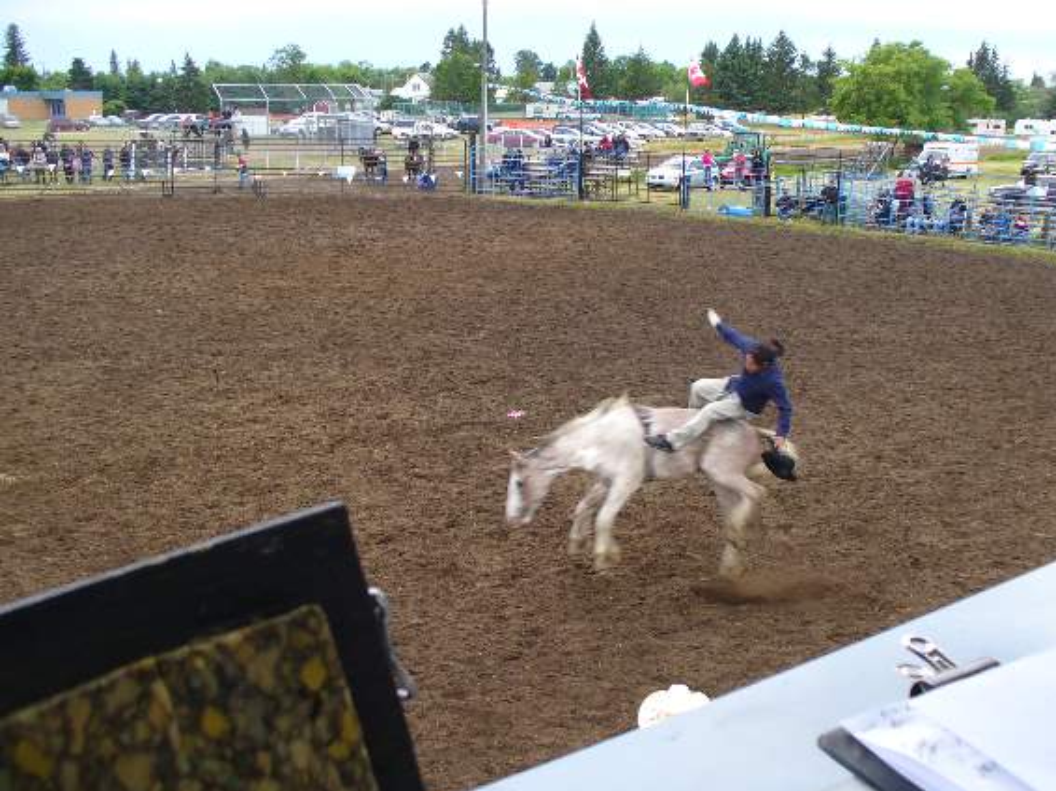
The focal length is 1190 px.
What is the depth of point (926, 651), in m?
1.938
